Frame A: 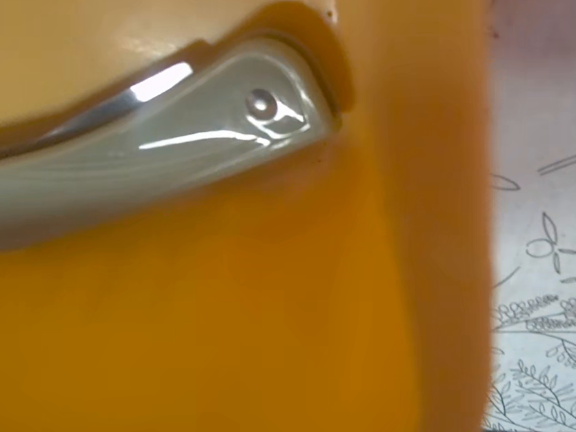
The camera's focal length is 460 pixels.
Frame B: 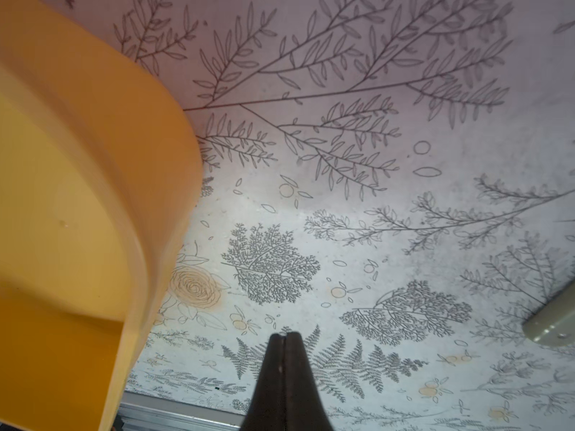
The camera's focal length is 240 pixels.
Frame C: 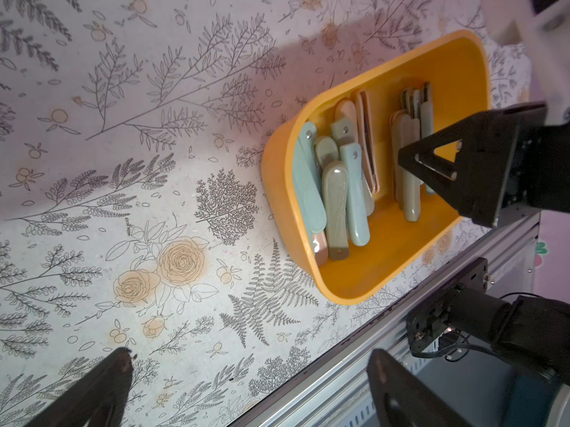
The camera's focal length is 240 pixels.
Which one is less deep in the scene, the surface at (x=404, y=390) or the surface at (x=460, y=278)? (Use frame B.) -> It looks like the surface at (x=460, y=278) is nearer.
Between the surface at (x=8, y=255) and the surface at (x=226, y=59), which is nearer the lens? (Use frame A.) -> The surface at (x=226, y=59), it seems.
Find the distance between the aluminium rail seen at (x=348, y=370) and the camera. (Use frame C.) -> 32.9 centimetres from the camera.
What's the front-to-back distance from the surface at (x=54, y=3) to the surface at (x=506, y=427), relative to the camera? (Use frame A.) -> Roughly 7.3 centimetres farther from the camera.
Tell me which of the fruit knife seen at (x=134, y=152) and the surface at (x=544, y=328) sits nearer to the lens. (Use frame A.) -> It's the fruit knife seen at (x=134, y=152).
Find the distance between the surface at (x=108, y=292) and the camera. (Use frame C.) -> The camera is 16.8 centimetres from the surface at (x=108, y=292).
